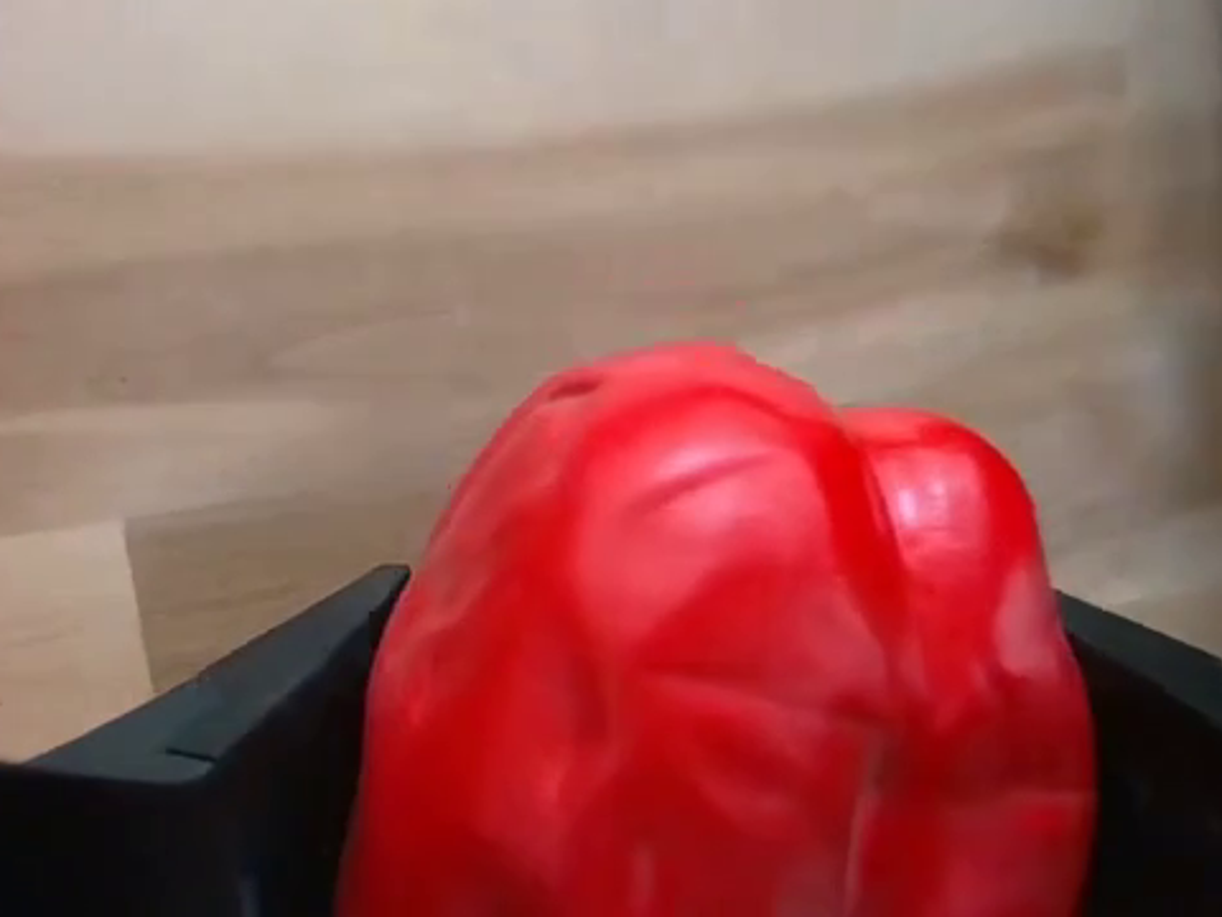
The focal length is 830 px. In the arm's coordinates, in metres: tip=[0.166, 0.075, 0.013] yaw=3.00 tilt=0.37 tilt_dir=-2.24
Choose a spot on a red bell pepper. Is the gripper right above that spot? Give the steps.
Red bell pepper: pixel (729, 648)
Where the gripper would land: (707, 603)
Gap right in the picture: about -0.012 m (measured in the arm's xy plane; from this camera angle, the point appears right of the landing spot)
Gap up in the picture: about 0.006 m (measured in the arm's xy plane; from this camera angle, the point appears below the landing spot)
Picture right, in the arm's axes = (cos(yaw), sin(yaw)) = (cos(3.00), sin(3.00)) = (-0.990, 0.141)
Picture up, in the arm's axes = (-sin(yaw), cos(yaw)) = (-0.141, -0.990)
Move = gap right * picture right + gap up * picture up = -0.012 * (-0.990, 0.141) + 0.006 * (-0.141, -0.990) = (0.011, -0.008) m
Target = tip + move = (0.166, 0.075) + (0.011, -0.008) = (0.177, 0.067) m
Distance to move = sqrt(0.011^2 + (-0.008)^2) = 0.014 m
Lined up (within 0.02 m)? 0.014 < 0.02, so yes
